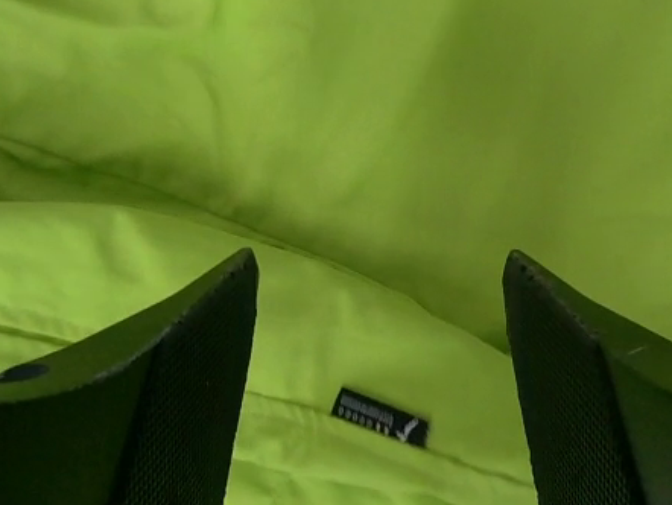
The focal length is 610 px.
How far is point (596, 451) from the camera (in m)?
0.09
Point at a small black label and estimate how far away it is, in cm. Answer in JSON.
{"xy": [380, 417], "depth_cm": 22.0}
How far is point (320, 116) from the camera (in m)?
0.25
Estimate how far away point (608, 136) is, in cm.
21.9
